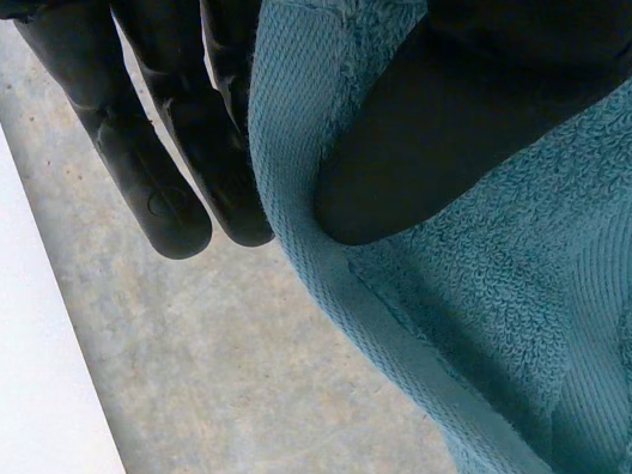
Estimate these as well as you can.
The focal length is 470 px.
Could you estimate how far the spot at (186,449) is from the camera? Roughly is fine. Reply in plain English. The spot at (186,449) sits 56 centimeters from the camera.
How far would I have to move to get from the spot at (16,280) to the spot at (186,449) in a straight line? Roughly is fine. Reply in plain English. The vector from the spot at (16,280) to the spot at (186,449) has a length of 28 centimeters.
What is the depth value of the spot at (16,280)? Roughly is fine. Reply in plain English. The depth of the spot at (16,280) is 52 centimeters.
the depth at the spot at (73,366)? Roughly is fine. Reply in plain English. The spot at (73,366) appears at a camera distance of 53 centimeters.
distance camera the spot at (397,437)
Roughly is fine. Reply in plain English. The estimated depth of the spot at (397,437) from the camera is 56 centimeters.
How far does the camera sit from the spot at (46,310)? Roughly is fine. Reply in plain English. The spot at (46,310) has a depth from the camera of 53 centimeters.
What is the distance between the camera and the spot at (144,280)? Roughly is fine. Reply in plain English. The depth of the spot at (144,280) is 58 centimeters.
